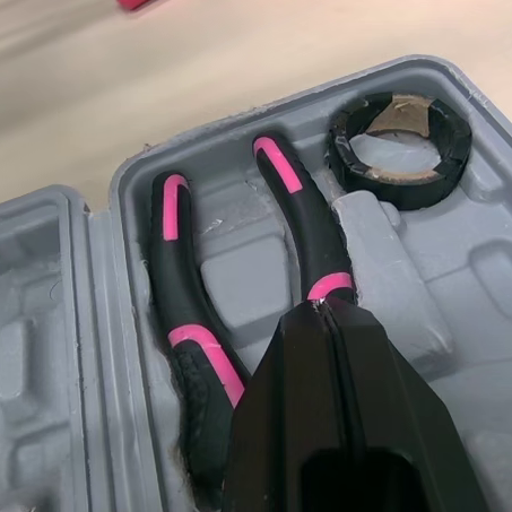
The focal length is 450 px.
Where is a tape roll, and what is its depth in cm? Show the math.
Position in the image: (381, 113)
Edge pixels: (332, 124), (462, 169)
Apparent size = sqrt((462 - 332)**2 + (169 - 124)**2) = 138 px
True size ~ 4.2 cm
Depth = focal length * true size / apparent size = 450 * 4.2 / 138 = 13.7 cm
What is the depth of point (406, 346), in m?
0.106
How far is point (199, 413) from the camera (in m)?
0.105
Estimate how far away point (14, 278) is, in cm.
14.9
